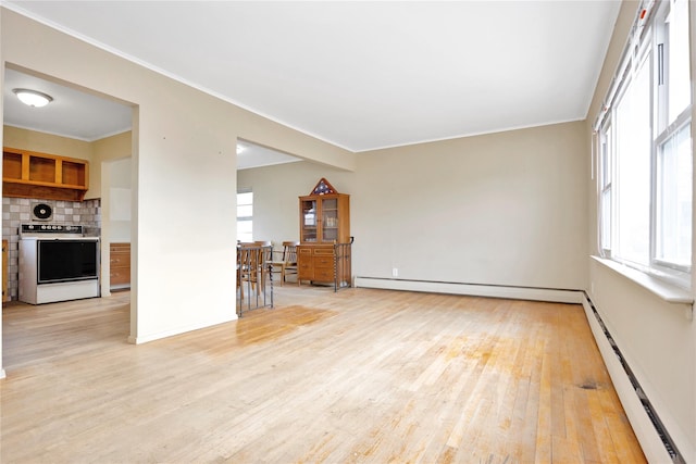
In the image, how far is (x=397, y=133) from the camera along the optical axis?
5348 millimetres

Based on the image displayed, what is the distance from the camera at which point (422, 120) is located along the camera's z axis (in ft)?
15.5

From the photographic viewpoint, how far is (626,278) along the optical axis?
1.93m

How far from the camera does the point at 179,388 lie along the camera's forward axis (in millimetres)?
2162

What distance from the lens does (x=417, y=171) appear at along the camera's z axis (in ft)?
19.2

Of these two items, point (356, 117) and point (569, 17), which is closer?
point (569, 17)

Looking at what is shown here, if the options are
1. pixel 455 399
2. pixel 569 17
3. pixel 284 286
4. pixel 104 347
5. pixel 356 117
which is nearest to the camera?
pixel 455 399

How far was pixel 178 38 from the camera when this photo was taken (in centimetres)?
273

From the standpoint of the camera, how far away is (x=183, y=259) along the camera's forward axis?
3408 mm

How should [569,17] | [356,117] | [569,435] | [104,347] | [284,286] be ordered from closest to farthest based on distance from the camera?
[569,435] → [569,17] → [104,347] → [356,117] → [284,286]

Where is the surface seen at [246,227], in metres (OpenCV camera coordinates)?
(-2.32, -0.10, 8.08)

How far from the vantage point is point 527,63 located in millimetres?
3166

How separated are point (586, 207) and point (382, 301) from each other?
2.97 metres

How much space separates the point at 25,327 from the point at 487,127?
19.6 ft

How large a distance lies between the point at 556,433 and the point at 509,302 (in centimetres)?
342

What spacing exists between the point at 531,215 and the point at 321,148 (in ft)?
10.6

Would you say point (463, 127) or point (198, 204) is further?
point (463, 127)

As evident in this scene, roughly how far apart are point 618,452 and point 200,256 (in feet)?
11.2

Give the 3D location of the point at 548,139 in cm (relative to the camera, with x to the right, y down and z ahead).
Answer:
(276, -127, 487)

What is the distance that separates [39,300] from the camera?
15.4 feet

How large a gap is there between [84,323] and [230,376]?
8.09 feet

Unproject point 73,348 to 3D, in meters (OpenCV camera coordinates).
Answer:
(-2.27, 0.96, 2.92)

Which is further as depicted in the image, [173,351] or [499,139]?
[499,139]
